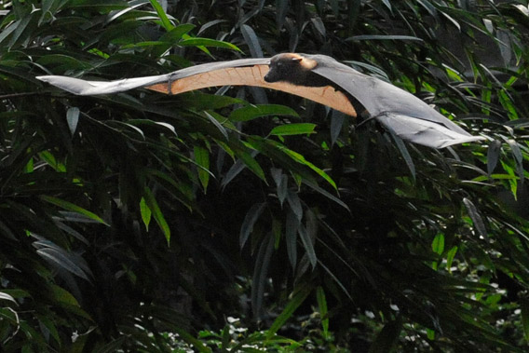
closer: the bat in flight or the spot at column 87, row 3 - the bat in flight
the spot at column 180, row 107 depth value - 3.39 m
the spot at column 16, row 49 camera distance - 3.52 m
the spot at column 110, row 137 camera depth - 3.68 m
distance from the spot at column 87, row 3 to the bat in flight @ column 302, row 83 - 1.34 m
